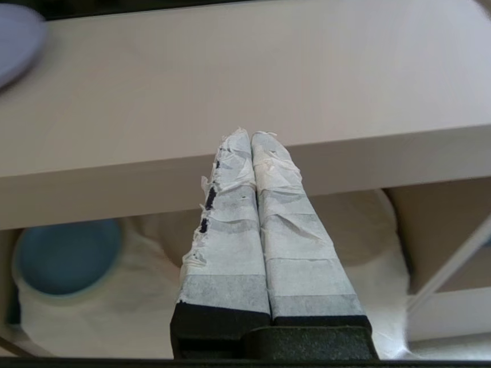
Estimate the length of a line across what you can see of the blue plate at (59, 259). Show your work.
Physical span ≈ 19.6 cm
Endpoints: (16, 264), (119, 253)
Span in pixels = sqrt((119 - 16)^2 + (264 - 253)^2) = 104 px
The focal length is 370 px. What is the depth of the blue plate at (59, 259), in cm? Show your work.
Depth = focal length * physical span / span in pixels = 370 * 19.6 / 104 = 69.7 cm
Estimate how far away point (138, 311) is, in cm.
68.1
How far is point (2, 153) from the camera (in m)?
0.339
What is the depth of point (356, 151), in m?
0.353
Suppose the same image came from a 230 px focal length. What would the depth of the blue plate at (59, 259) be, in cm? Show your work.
Depth = focal length * physical span / span in pixels = 230 * 19.6 / 104 = 43.3 cm
